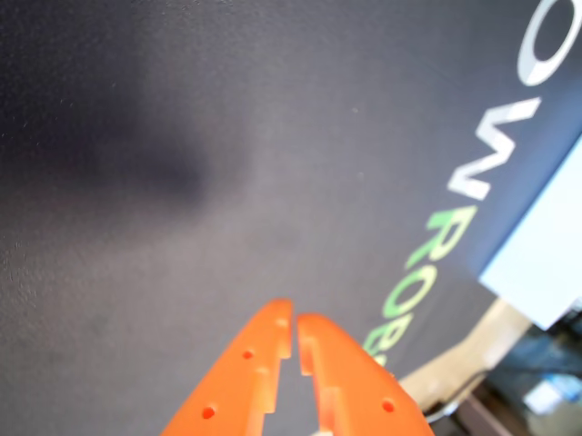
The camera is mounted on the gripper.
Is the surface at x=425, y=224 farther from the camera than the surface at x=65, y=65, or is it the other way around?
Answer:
the surface at x=425, y=224
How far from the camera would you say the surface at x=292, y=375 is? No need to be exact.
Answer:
about 35 centimetres
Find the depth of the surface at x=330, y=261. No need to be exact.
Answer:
about 24 centimetres
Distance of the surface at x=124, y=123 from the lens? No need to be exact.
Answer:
about 11 centimetres
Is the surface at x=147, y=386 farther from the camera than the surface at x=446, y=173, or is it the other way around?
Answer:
the surface at x=446, y=173
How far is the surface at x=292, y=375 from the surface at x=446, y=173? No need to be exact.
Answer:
about 35 centimetres
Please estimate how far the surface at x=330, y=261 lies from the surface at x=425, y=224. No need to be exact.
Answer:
about 15 centimetres
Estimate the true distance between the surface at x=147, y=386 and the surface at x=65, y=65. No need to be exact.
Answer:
about 25 centimetres
